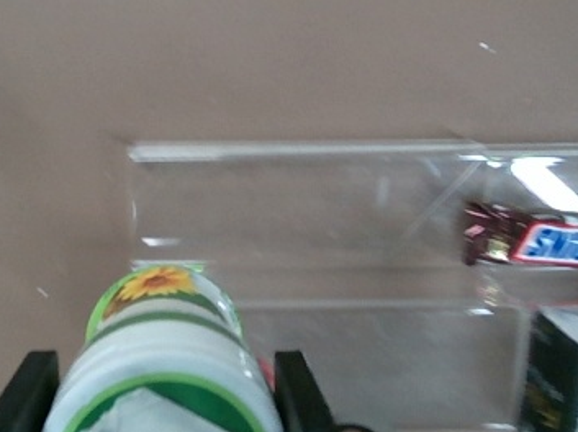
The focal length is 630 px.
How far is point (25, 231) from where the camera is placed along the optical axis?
0.425 m

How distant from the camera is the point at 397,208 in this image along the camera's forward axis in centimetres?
44.8

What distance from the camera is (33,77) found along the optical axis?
0.402 metres

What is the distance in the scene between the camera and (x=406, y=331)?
1.536 ft

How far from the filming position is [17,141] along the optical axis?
41.1 centimetres

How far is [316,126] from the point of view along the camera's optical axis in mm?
430

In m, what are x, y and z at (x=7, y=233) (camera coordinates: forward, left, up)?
(0.424, 0.197, -0.013)

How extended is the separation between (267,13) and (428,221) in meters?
0.180

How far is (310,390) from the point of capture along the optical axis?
126 millimetres

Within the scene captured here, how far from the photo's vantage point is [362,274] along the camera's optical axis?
0.456 metres

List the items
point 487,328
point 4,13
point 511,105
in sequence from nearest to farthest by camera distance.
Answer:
point 4,13, point 511,105, point 487,328

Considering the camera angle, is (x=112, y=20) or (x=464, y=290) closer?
(x=112, y=20)

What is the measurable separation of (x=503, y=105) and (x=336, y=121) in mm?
113

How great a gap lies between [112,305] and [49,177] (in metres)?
0.248

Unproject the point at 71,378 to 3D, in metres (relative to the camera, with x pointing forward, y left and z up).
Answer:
(0.138, 0.048, -0.036)

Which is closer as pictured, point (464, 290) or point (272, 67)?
point (272, 67)

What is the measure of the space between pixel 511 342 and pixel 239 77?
0.880ft

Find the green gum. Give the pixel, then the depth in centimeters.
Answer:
[164,426], 13.5 centimeters
